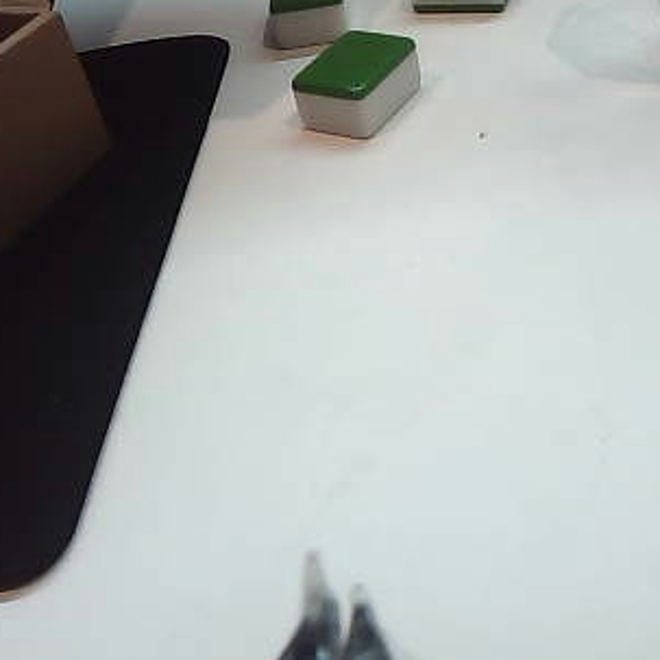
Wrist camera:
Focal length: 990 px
### Ignore everything else; how wide is one of the green-topped tiles, in mm? Answer in a sentence.
A gripper closing on one of the green-topped tiles needs an opening of about 53 mm.

